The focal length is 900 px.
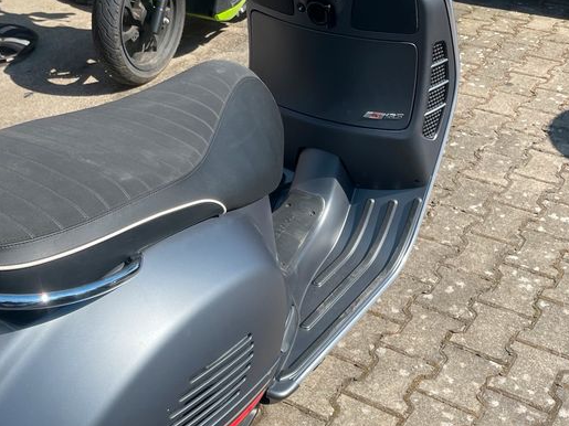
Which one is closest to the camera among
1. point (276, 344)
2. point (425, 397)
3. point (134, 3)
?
point (276, 344)

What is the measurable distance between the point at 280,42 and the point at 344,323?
38.1 inches

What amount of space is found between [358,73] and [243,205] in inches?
40.2

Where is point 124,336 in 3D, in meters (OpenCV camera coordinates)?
(-0.28, 0.22, 1.55)

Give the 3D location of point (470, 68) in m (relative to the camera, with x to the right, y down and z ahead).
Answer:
(0.94, -0.73, 4.68)

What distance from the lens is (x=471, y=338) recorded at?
115 inches

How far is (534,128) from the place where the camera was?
414 centimetres

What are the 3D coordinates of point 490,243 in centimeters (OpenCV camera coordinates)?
(76, 12, 338)

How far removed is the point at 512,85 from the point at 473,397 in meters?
2.25

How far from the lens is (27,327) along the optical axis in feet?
4.88

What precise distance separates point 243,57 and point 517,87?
54.6 inches

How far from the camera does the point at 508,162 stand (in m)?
3.87

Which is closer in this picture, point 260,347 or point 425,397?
point 260,347

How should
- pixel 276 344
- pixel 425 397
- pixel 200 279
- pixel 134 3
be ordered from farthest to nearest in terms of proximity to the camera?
pixel 134 3 → pixel 425 397 → pixel 276 344 → pixel 200 279

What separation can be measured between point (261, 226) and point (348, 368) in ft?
2.70

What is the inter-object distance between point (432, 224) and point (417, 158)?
65 centimetres

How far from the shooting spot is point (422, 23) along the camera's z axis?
2.70 meters

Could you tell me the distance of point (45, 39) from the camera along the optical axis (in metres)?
4.99

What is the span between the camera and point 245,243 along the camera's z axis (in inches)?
74.1

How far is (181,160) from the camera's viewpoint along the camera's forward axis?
178 centimetres

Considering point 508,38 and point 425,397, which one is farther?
point 508,38

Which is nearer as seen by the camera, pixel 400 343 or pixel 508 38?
pixel 400 343

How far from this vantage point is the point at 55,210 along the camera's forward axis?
1521 mm
